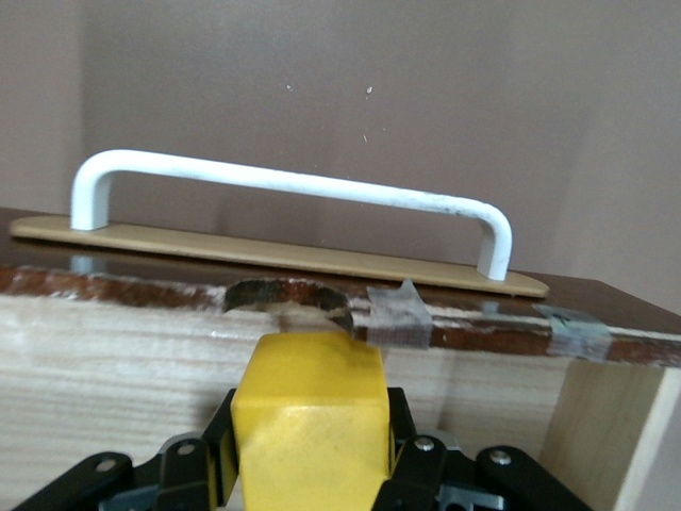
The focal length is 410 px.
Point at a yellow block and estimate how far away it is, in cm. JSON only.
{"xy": [311, 410], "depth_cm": 12.6}
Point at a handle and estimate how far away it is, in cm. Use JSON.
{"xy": [88, 196], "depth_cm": 14.1}
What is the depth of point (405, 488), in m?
0.089
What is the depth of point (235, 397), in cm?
12.8
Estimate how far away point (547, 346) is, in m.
0.129
